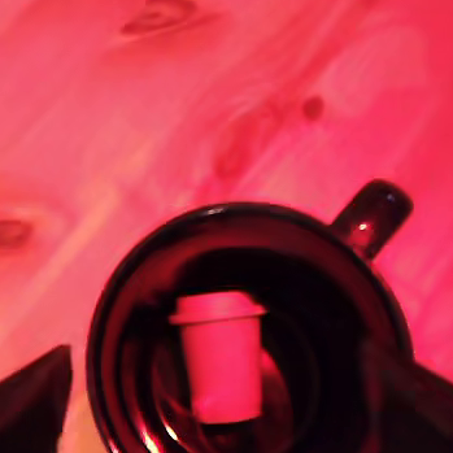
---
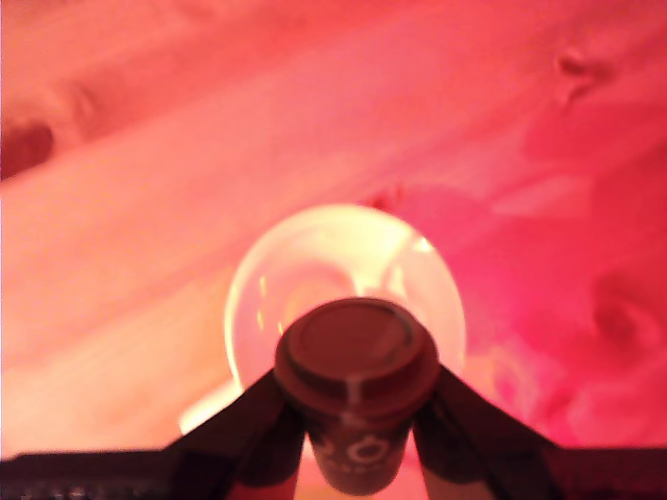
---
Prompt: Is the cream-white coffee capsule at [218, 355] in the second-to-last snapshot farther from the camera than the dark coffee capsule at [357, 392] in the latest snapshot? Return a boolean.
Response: true

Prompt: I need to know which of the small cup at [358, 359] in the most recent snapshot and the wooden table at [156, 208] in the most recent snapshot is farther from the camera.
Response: the wooden table

